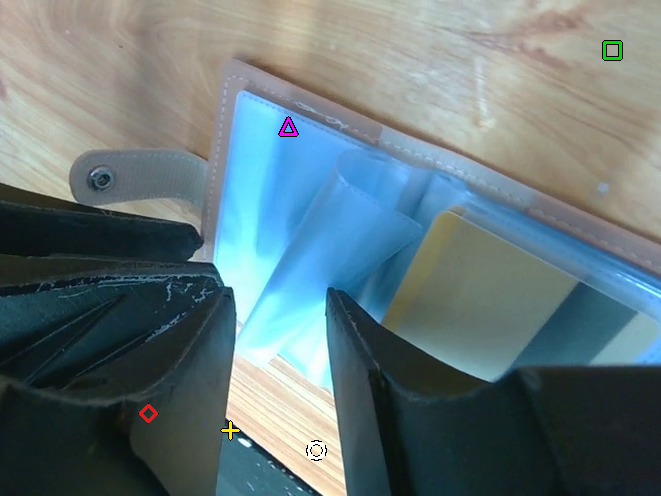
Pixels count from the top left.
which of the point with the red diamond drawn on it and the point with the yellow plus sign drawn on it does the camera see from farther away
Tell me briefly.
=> The point with the yellow plus sign drawn on it, it's more distant.
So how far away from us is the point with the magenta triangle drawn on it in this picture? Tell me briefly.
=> Its depth is about 14.1 centimeters.
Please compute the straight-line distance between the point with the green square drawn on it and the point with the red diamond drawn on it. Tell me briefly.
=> My estimate is 11.2 centimeters.
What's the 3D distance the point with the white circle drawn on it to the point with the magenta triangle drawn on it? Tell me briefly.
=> roughly 14.2 centimeters
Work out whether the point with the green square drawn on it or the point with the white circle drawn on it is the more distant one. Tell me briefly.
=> The point with the white circle drawn on it, I'd say.
